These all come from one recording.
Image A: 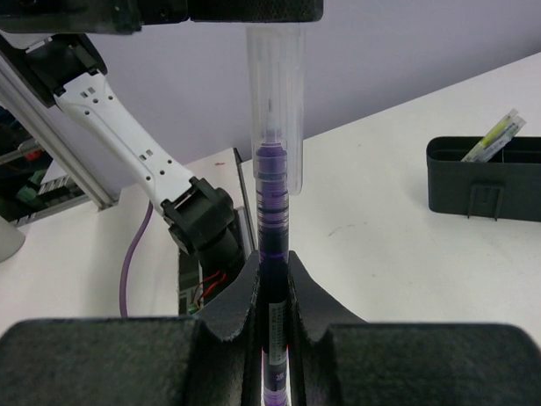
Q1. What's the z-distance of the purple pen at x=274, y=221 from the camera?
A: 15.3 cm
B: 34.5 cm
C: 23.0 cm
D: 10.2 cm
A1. D

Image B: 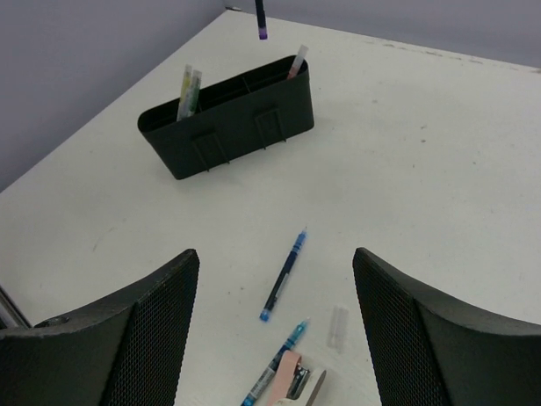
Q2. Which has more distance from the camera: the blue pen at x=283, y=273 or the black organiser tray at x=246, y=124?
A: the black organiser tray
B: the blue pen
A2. A

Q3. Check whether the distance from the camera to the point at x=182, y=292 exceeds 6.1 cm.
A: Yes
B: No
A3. A

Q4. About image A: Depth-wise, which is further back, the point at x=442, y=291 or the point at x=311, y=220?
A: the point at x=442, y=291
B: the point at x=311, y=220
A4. B

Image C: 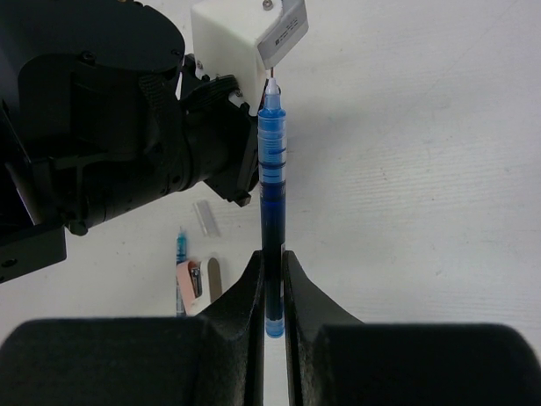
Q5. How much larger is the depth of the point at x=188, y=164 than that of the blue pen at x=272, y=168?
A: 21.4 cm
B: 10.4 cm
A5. B

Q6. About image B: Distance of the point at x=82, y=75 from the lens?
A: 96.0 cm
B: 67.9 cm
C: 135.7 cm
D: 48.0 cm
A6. B

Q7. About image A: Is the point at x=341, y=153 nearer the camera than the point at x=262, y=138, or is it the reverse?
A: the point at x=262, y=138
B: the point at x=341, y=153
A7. A

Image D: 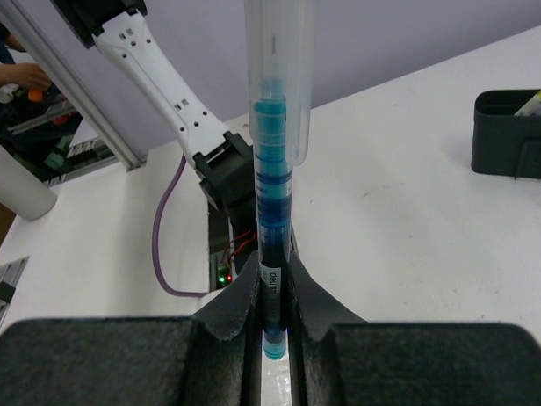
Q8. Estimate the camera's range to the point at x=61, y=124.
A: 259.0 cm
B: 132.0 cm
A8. B

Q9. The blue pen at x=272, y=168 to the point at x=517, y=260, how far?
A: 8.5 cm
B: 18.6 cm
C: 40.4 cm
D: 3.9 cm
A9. C

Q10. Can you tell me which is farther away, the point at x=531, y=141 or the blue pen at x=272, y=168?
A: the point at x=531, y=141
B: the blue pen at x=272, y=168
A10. A

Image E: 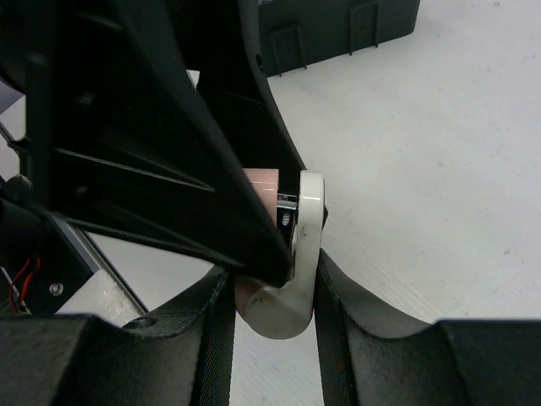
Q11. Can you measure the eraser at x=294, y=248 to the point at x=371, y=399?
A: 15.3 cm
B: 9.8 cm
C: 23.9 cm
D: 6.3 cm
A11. D

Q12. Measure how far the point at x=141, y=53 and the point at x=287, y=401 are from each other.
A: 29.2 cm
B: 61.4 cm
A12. A

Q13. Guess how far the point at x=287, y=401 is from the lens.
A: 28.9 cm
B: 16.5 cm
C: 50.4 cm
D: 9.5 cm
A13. A

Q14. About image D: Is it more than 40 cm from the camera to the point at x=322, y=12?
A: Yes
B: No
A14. A

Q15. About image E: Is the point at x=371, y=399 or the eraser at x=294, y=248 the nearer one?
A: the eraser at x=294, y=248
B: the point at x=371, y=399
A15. B

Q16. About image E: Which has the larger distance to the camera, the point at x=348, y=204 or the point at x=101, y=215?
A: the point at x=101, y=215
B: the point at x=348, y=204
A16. B

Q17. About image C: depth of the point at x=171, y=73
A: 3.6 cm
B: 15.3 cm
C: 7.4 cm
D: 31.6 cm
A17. B

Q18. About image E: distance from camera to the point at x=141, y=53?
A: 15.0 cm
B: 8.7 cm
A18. B

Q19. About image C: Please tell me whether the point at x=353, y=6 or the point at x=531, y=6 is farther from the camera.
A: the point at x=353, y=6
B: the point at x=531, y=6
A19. A

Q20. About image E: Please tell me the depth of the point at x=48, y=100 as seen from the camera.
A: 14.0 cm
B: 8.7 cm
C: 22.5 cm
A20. B

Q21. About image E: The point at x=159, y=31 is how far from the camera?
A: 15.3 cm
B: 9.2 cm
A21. B

